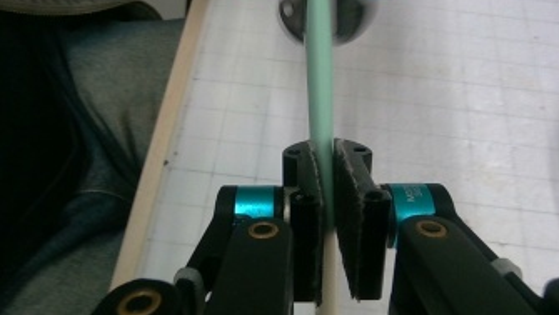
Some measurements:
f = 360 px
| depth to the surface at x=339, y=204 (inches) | 3.7 |
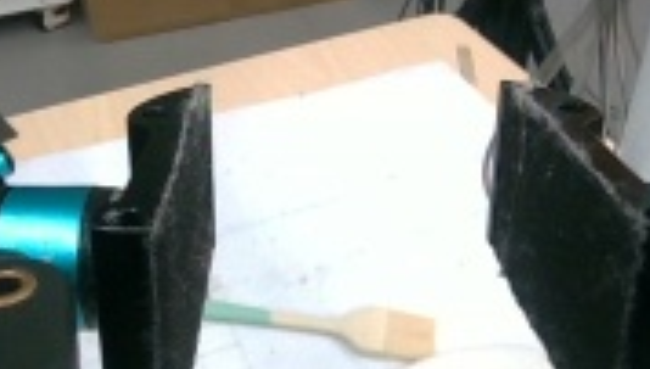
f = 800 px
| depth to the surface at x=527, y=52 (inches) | 62.3 |
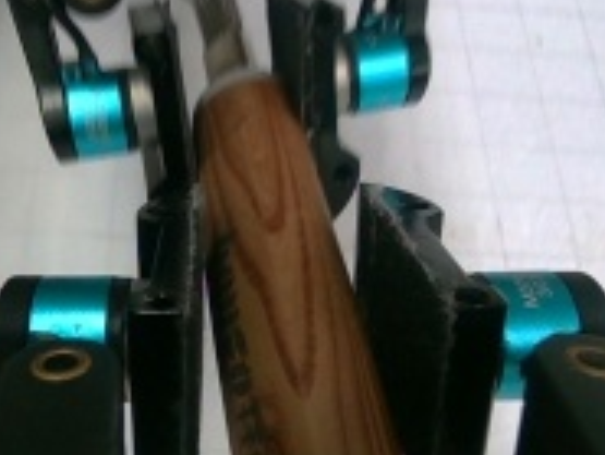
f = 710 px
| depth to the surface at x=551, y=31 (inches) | 10.7 |
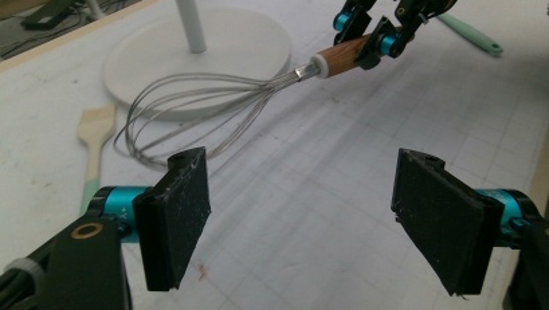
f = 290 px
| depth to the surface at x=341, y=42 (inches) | 9.6 |
